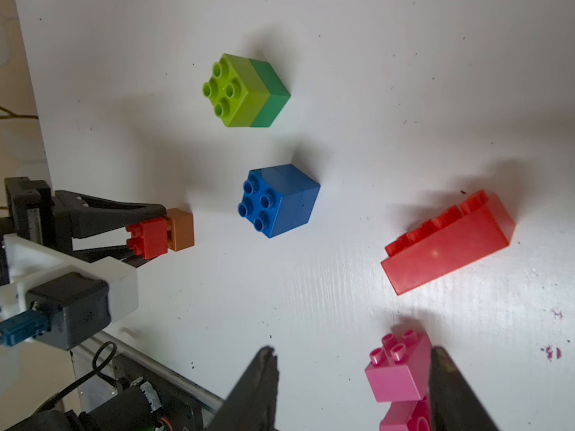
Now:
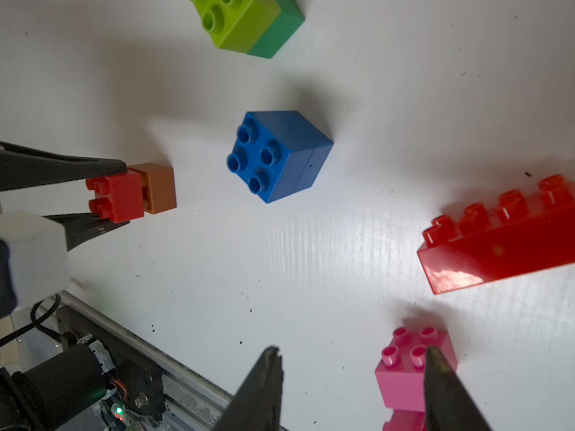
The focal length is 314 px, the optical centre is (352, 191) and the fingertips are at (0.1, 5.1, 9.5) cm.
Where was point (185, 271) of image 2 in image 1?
[214, 307]
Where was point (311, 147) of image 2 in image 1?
[300, 190]
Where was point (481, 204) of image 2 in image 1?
[430, 220]
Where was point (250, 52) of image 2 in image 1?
[252, 125]
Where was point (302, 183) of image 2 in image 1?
[298, 220]
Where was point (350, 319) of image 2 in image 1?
[349, 332]
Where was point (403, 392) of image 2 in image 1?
[388, 385]
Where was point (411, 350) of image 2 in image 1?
[392, 348]
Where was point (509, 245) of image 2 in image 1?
[441, 247]
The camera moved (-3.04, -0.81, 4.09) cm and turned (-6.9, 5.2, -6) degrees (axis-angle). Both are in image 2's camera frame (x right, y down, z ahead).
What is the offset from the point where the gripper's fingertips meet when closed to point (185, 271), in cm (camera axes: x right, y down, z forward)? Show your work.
In image 1: (214, 307)
Lens distortion: small, but non-square pixels can throw off triangulation
Depth: about 25.9 cm
Right of the camera: about -13.8 cm
Down from the camera: about 6.2 cm
Offset = (right, down, depth) - fingertips = (-13.8, 6.2, 25.9) - (0.1, 5.1, 9.5) = (-13.9, 1.1, 16.4) cm
Would the fingertips close on that exact spot? no
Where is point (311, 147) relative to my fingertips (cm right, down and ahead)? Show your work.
In image 1: (300, 190)
Lens distortion: small
Corrected for the turn = (300, 190) rotated by (6.9, -5.2, 6) degrees = (272, 145)
Shift in x = 272 - 311 = -39 px
Pixels from centre = 272 - 352 = -80 px
Depth = (focal length * move right - pixels from centre * move ahead) / shift = (314 * (-3.04) - (-80) * 4.09) / (-39) = (-954.56 - (-327.2)) / (-39) = -627.36 / (-39) = 16.1 cm
Right of the camera: about -2.1 cm
Down from the camera: about -2.1 cm
Offset = (right, down, depth) - fingertips = (-2.1, -2.1, 16.1) - (0.1, 5.1, 9.5) = (-2.2, -7.2, 6.6) cm
Would the fingertips close on that exact spot? no
